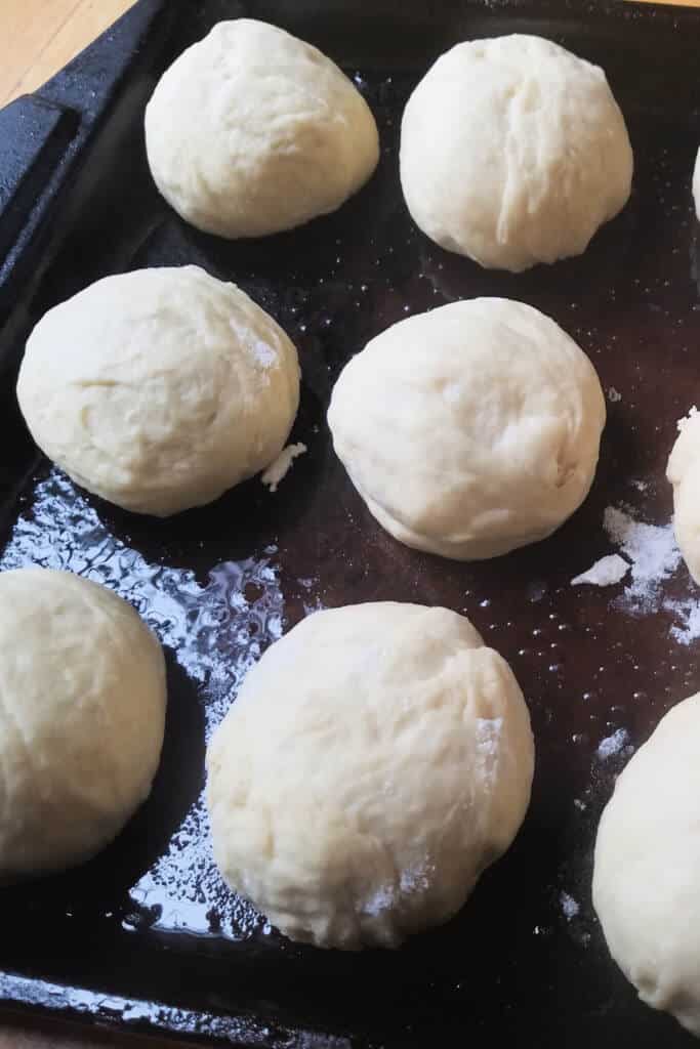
What's the actual width across the dough ball at (370, 773) in cm? Answer in JSON. Answer: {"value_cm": 7.8}
how far away is the dough ball at (370, 773) from the camera in this shot
(in cm) Answer in JSON. Answer: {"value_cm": 32.0}
